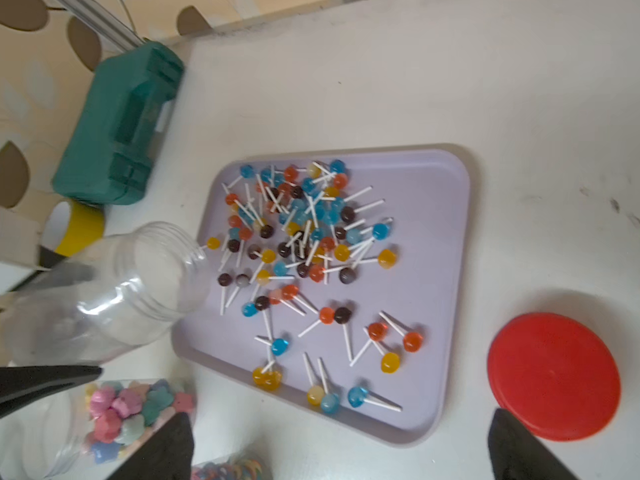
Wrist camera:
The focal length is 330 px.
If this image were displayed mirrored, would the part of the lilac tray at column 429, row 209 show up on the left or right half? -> Left
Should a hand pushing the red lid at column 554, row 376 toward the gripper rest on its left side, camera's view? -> No
